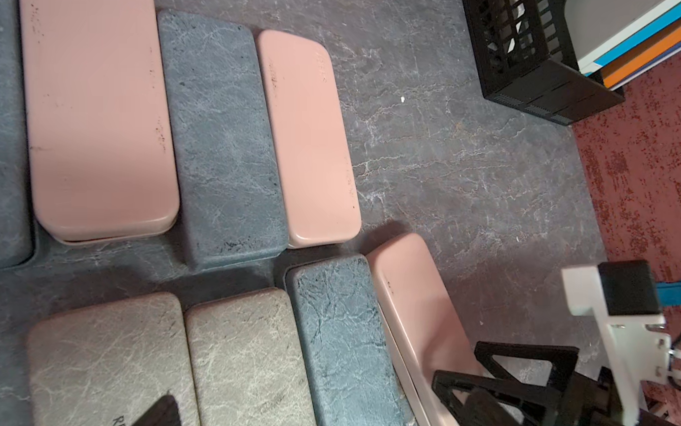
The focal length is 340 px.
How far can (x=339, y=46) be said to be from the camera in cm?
35.2

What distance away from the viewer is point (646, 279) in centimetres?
21.6

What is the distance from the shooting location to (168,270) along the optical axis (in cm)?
21.1

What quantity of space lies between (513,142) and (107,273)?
527mm

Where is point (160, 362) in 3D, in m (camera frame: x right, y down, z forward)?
(-0.093, 0.072, 0.167)

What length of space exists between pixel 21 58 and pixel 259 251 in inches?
6.21

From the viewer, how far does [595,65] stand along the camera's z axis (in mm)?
494

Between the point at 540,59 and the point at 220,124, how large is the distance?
0.416m

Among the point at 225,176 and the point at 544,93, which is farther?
the point at 544,93

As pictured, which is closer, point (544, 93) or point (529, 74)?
point (529, 74)

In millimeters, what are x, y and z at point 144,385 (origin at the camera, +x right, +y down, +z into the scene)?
(-98, 80, 161)

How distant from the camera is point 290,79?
26.5 centimetres

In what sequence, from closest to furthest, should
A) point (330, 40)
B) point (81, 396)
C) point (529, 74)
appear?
point (81, 396), point (330, 40), point (529, 74)

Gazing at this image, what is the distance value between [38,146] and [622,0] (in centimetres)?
60.8

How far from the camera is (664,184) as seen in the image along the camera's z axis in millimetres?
607

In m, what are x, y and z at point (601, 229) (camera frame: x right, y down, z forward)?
(0.503, 0.030, 0.678)

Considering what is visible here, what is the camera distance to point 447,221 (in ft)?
1.262

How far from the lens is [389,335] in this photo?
0.272 meters

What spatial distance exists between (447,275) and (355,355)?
0.167m

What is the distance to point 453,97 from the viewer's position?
45.2 centimetres

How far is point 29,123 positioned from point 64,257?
6.9 cm

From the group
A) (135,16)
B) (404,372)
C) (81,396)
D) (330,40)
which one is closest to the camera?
(81,396)

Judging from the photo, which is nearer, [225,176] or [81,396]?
[81,396]
